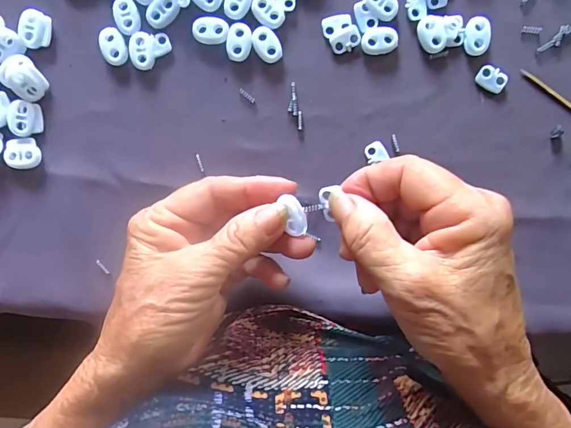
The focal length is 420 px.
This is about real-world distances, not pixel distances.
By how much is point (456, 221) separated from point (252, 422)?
133mm

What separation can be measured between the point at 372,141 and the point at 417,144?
29 millimetres

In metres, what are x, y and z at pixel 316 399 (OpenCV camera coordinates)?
(0.017, 0.100, 0.225)

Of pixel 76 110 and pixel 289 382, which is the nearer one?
pixel 289 382

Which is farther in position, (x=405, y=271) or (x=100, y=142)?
(x=100, y=142)

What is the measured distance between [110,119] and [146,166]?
0.037 m

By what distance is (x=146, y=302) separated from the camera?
0.196 m

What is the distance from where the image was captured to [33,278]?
0.917 ft

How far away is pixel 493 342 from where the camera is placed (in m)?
0.173

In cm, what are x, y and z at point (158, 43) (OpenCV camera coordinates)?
(-8.0, -10.7, 26.2)

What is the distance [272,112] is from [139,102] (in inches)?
3.38

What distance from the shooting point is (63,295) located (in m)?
0.280

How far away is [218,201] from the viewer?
0.218 metres

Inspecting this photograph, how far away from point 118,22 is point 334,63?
0.447 feet

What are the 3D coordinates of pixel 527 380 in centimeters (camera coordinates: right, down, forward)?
(10.6, 7.3, 18.3)

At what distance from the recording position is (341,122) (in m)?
0.269

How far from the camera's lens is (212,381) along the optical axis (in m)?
0.222

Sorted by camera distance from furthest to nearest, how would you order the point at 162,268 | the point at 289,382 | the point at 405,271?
the point at 289,382, the point at 162,268, the point at 405,271

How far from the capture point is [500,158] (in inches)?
10.74

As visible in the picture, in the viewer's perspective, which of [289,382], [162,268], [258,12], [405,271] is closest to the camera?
[405,271]

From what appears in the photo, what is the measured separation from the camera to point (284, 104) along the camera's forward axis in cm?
26.8

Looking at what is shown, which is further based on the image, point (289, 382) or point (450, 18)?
point (450, 18)

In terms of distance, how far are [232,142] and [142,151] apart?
0.059 metres
